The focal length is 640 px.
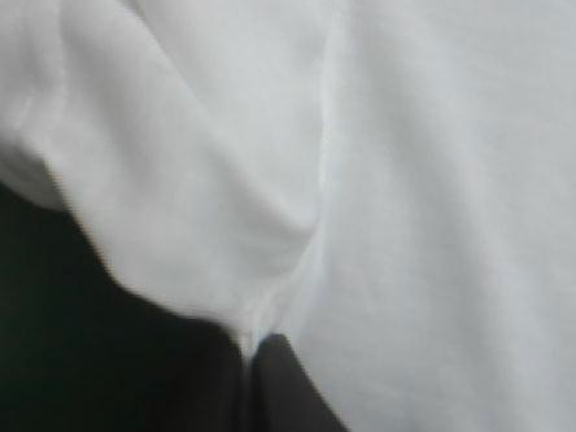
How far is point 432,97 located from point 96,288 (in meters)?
0.07

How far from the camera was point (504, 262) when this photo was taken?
13.0cm

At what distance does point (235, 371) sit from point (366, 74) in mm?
64

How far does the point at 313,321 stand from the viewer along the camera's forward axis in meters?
0.13

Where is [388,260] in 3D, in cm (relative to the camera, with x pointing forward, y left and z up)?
(12.9, -2.0, -0.9)

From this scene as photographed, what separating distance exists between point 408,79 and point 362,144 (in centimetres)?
1.5

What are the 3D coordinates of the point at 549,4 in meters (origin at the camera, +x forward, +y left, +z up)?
(0.134, -0.052, 0.043)

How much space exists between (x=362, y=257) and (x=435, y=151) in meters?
0.03

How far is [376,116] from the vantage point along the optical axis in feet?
0.42

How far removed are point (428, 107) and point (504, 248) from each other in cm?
3.2

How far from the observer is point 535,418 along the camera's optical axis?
0.431 feet

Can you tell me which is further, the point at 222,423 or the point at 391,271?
the point at 391,271

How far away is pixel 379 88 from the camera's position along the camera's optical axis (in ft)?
0.42

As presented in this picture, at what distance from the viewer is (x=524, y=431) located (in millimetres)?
131

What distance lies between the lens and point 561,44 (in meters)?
0.13

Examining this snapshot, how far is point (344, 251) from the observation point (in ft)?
0.42

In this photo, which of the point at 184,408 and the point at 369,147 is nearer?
the point at 184,408

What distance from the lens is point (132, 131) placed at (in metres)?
0.11

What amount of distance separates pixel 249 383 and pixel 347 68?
6.4 centimetres

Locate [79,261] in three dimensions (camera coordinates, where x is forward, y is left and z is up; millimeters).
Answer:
(115, 38, -8)

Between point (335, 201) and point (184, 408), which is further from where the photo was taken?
point (335, 201)
